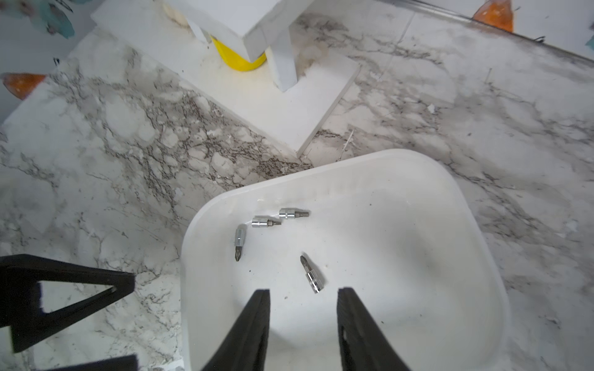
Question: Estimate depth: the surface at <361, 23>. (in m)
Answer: 0.323 m

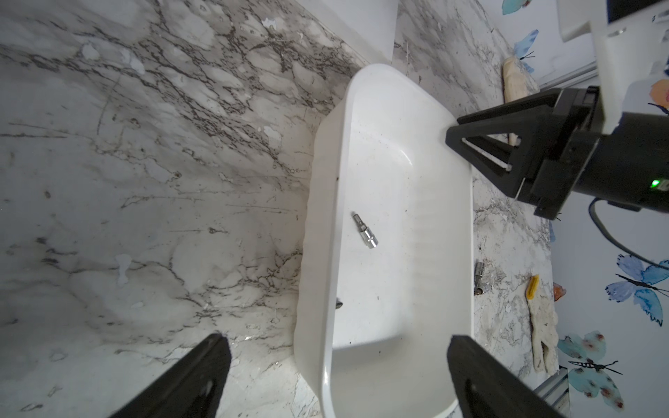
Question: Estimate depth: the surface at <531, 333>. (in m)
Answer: 0.476 m

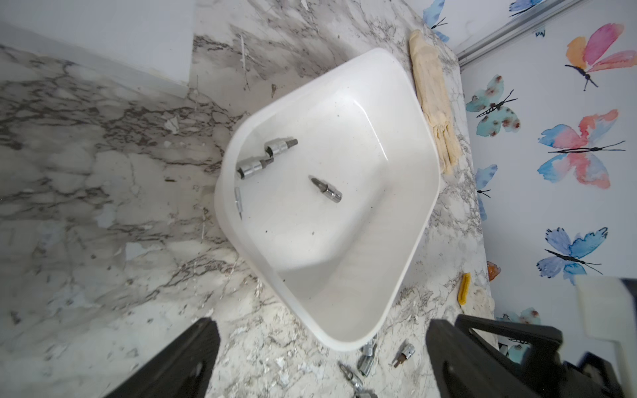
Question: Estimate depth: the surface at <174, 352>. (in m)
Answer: 0.073 m

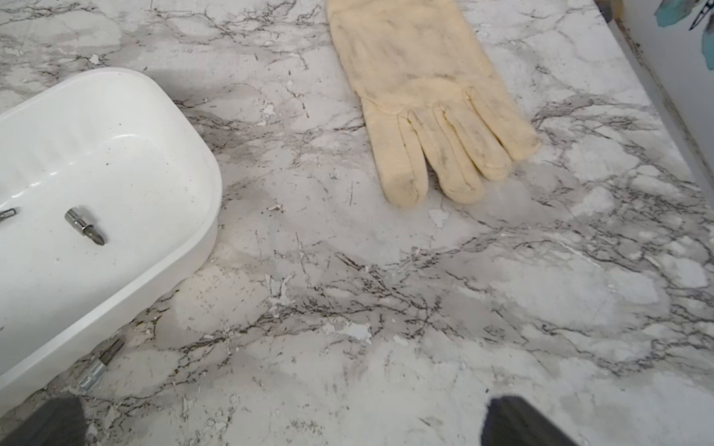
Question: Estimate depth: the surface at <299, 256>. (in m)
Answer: 0.325 m

